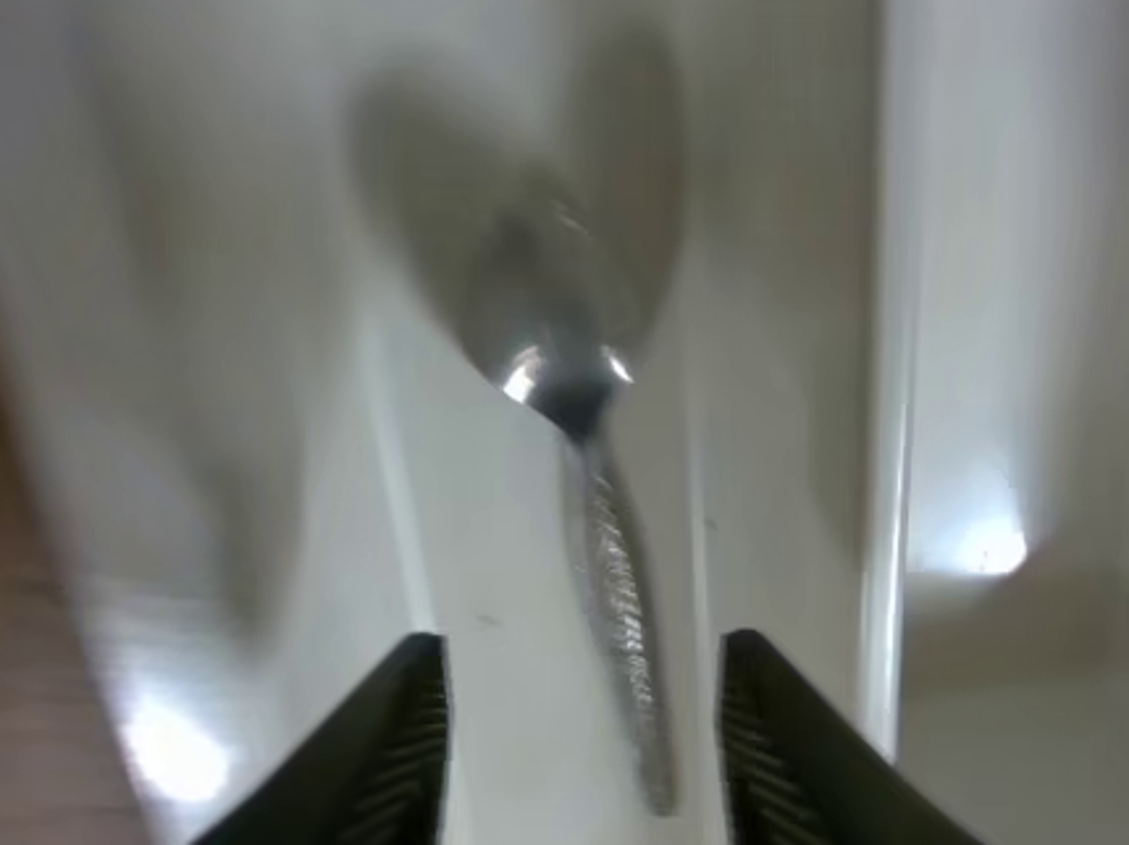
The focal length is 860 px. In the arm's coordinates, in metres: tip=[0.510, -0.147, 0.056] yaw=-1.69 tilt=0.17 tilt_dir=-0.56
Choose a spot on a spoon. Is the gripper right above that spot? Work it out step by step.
Spoon: pixel (584, 465)
Where the gripper would land: (563, 473)
Offset right in the image ≈ 0.004 m
Offset up in the image ≈ 0.001 m
Image right, in the arm's axes = (cos(yaw), sin(yaw)) = (cos(-1.69), sin(-1.69)) = (-0.119, -0.993)
Image up, in the arm's axes = (-sin(yaw), cos(yaw)) = (0.993, -0.119)
Move = offset right · image right + offset up · image up = 0.004 · (-0.119, -0.993) + 0.001 · (0.993, -0.119) = (0.001, -0.004) m
Target = tip + move = (0.510, -0.147) + (0.001, -0.004) = (0.511, -0.151) m
Length of the move = √(0.001² + (-0.004)²) = 0.004 m
Lined up (within 0.02 m)? 0.004 < 0.02, so yes
